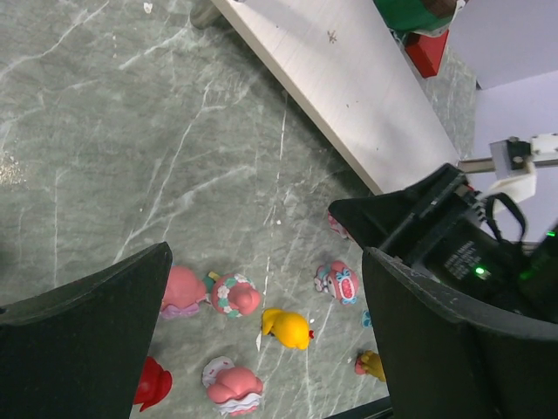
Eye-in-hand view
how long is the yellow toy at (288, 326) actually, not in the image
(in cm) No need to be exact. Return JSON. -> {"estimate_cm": 6}
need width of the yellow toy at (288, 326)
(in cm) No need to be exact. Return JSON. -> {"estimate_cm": 3}
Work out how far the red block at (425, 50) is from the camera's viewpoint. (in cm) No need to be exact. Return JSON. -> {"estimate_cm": 61}
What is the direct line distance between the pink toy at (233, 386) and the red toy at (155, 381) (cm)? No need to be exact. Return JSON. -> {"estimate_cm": 8}
